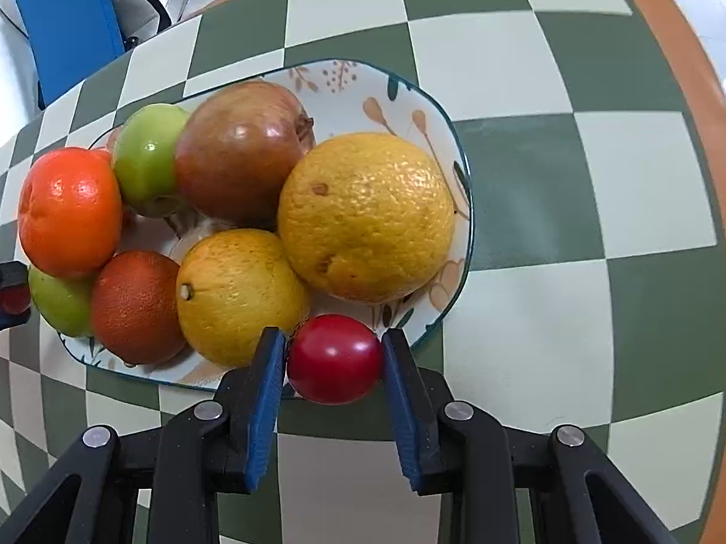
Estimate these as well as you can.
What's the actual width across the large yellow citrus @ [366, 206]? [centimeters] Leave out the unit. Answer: 5.7
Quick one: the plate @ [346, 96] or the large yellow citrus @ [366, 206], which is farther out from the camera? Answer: plate
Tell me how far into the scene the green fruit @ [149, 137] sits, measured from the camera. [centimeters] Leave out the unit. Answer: 16.3
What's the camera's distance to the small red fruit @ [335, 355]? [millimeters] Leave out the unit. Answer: 112
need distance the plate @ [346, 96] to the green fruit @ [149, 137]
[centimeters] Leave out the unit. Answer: 9.8
